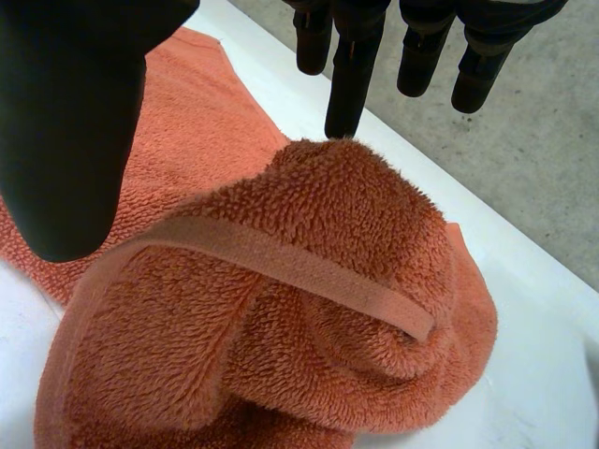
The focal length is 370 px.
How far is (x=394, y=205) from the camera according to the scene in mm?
110

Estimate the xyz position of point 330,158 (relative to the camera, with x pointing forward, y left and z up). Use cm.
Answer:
(10.2, -1.0, 1.7)

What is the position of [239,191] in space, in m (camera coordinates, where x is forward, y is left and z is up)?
(0.094, 0.014, 0.008)

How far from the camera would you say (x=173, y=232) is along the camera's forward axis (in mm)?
92

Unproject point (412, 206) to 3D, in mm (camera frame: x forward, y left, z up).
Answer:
(114, -36, 5)

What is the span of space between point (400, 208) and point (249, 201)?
0.05 m

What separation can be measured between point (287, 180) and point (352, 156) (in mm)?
21

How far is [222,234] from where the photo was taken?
9.2cm

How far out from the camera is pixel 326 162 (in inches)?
3.96

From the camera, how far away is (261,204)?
0.09 m

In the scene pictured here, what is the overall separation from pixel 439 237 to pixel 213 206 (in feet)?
0.24

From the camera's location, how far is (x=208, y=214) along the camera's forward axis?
9.2cm

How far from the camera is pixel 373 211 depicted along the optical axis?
10.6cm

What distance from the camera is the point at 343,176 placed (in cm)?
10.1

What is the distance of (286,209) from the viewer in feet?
0.30
